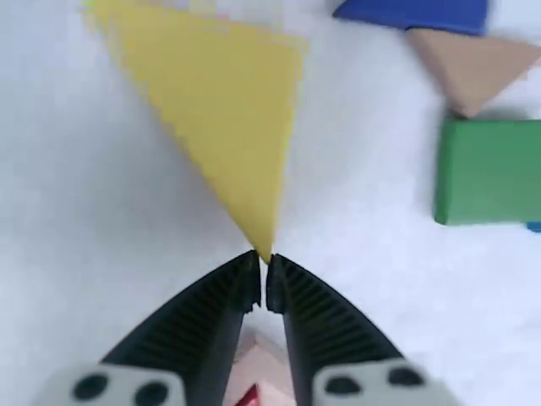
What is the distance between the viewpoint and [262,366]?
159mm

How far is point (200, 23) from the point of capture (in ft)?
0.40

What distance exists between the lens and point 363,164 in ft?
0.47

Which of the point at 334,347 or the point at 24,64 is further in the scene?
the point at 24,64

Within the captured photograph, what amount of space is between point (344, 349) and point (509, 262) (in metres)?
0.11

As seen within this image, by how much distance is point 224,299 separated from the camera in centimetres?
10.5

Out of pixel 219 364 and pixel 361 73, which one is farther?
pixel 361 73

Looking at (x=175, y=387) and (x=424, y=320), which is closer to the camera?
(x=175, y=387)

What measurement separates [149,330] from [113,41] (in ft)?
0.29

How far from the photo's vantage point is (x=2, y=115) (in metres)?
0.12

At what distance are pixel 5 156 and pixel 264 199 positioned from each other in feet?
0.29

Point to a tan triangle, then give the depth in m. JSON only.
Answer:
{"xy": [479, 63], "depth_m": 0.138}

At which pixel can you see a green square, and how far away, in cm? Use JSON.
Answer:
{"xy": [488, 172], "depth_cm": 14.8}

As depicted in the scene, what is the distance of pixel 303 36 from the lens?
0.13m

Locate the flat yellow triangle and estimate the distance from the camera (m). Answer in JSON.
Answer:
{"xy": [221, 101], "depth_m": 0.127}

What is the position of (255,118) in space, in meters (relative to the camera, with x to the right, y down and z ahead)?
(-0.008, -0.029, 0.129)

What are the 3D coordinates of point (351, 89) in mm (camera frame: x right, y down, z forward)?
(25, -40, 135)

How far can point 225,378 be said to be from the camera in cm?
10.5

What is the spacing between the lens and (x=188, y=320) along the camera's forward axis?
0.315ft
